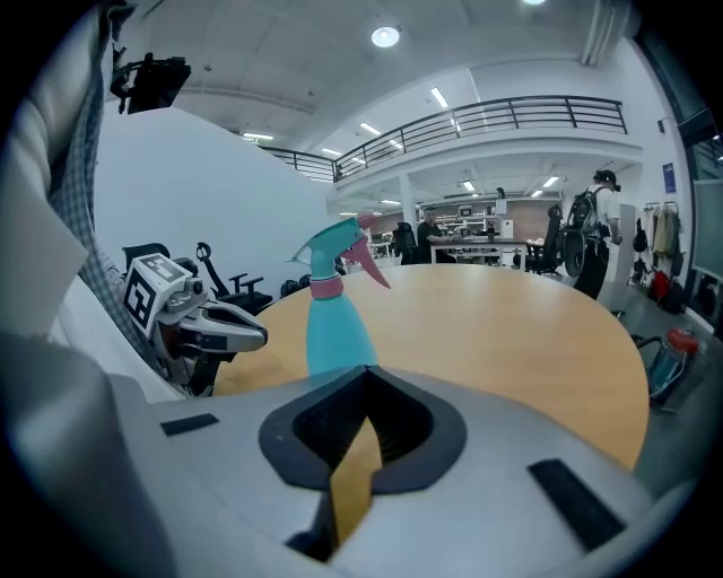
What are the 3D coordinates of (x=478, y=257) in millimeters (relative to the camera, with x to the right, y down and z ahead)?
(2544, -585, 3384)

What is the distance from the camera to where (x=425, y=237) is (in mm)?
2465

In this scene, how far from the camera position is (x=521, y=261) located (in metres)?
1.561

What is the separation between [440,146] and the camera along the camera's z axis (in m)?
3.000

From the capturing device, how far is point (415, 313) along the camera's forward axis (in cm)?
40.4

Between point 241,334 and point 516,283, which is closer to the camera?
point 241,334

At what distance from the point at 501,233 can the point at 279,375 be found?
4.158 metres

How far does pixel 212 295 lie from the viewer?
159.8 cm

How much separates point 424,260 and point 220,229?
2.978m

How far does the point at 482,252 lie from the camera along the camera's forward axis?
3272mm

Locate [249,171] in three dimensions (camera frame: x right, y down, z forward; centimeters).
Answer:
(-180.7, -177.3, 207.7)

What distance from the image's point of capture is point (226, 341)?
153 mm

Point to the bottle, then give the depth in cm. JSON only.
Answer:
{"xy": [334, 322], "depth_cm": 15.3}

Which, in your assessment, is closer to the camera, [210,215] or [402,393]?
[402,393]

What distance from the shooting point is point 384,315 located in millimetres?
410

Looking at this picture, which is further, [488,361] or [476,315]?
[476,315]

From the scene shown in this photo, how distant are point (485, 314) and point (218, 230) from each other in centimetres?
281.7

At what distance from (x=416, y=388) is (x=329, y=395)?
0.041 meters
